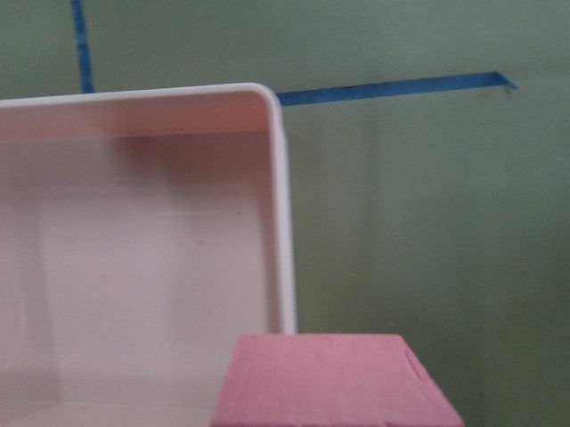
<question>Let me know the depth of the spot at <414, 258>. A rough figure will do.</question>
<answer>about 0.31 m</answer>
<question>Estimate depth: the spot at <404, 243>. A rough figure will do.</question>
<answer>about 0.31 m</answer>
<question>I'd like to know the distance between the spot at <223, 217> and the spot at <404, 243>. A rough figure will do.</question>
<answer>about 0.14 m</answer>
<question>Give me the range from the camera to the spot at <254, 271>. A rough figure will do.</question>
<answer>about 0.32 m</answer>
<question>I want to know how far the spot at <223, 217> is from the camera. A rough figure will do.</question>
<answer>about 0.32 m</answer>
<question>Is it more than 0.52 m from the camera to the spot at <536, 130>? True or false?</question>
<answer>false</answer>
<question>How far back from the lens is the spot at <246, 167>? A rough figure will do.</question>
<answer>about 0.31 m</answer>
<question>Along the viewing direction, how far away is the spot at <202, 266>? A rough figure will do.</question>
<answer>about 0.32 m</answer>
